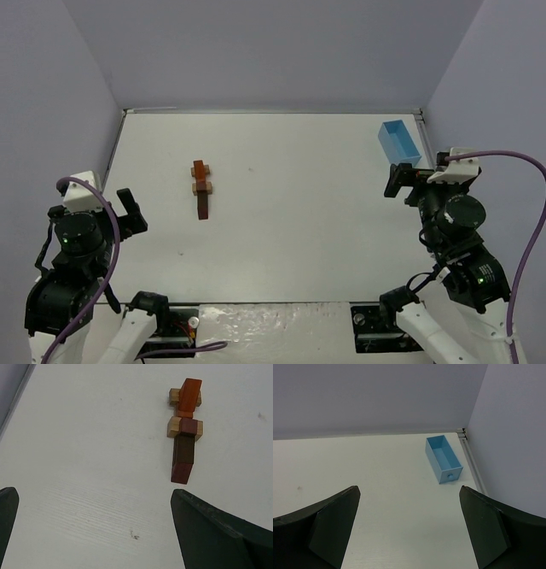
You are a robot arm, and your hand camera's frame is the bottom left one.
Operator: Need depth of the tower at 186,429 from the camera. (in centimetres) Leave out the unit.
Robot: 47.5
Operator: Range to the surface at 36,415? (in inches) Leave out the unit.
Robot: 19.1
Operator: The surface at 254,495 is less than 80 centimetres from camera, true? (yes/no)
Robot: Yes.
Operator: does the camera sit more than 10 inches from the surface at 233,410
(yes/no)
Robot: Yes.
